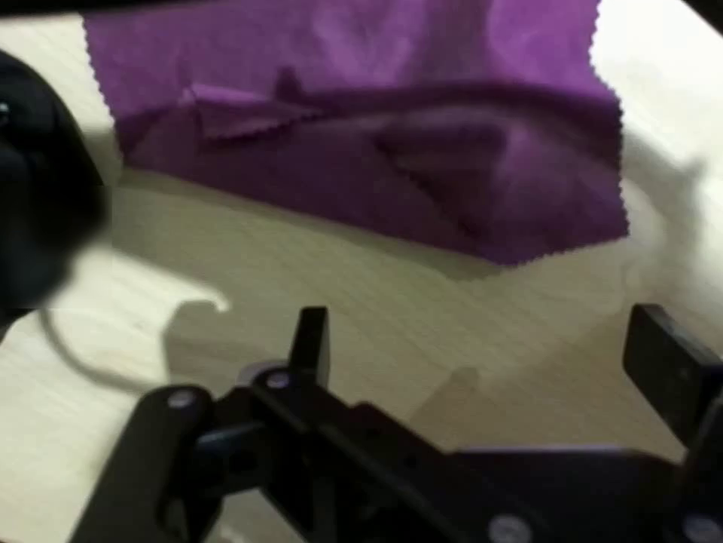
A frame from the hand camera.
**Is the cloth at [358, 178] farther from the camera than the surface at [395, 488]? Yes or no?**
yes

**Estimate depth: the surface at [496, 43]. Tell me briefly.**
0.177 m.

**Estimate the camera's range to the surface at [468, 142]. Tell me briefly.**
Roughly 0.189 m from the viewpoint.

